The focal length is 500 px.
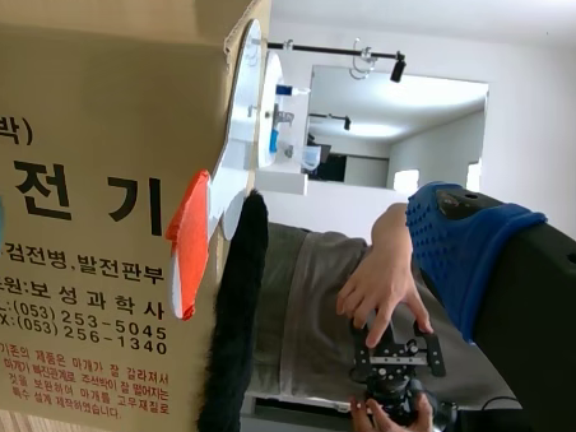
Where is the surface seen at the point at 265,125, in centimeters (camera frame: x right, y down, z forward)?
(-10.7, -42.5, 232.2)

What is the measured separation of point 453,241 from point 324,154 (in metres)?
2.606

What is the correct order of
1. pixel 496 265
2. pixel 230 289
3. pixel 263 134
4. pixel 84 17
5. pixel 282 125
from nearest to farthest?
pixel 496 265 → pixel 84 17 → pixel 230 289 → pixel 263 134 → pixel 282 125

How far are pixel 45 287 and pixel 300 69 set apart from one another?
2462mm

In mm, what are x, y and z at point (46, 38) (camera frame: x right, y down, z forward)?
(-58, -43, 113)

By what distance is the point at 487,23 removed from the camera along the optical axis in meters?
2.233

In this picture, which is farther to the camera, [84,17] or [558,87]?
[558,87]

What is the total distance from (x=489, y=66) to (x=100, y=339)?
8.575ft

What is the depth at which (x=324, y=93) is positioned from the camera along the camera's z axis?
263.2 cm

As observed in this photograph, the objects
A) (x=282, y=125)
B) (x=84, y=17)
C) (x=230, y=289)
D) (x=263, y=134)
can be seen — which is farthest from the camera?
(x=282, y=125)

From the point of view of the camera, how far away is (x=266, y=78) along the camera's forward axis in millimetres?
2209

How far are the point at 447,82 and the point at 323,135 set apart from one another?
67.6 centimetres

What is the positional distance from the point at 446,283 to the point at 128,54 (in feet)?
0.286

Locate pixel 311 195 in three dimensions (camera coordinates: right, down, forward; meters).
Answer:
(0.114, -0.105, 2.525)

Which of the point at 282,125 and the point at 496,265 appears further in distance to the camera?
the point at 282,125

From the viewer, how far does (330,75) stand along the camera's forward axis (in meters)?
2.578

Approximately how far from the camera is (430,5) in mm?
2106

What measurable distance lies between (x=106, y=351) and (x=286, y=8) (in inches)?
91.07

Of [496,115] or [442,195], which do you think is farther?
[496,115]

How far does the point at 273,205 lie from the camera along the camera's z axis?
99.42 inches

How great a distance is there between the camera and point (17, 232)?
0.493 feet

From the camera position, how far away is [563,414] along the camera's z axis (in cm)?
7.7

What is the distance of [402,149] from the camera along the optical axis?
2.685 meters
